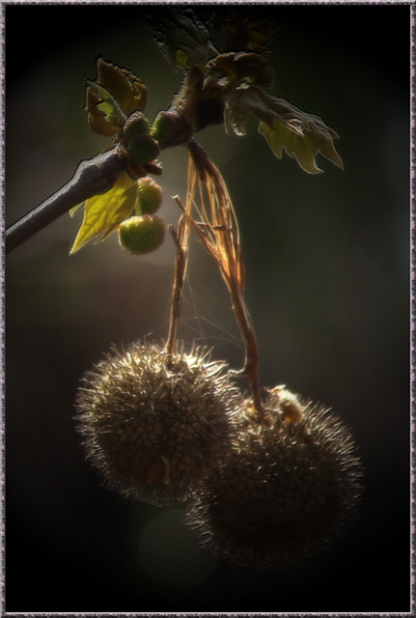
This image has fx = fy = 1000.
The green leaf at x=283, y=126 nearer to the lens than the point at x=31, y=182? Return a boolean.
true
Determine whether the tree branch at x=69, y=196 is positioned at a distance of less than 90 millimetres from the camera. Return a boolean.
false
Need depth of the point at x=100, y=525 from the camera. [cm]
about 22.9 centimetres
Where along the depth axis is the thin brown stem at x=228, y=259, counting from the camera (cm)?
about 17.5 centimetres
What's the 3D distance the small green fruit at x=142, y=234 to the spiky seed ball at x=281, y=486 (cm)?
about 4.9 centimetres
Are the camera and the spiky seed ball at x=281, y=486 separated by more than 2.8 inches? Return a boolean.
true
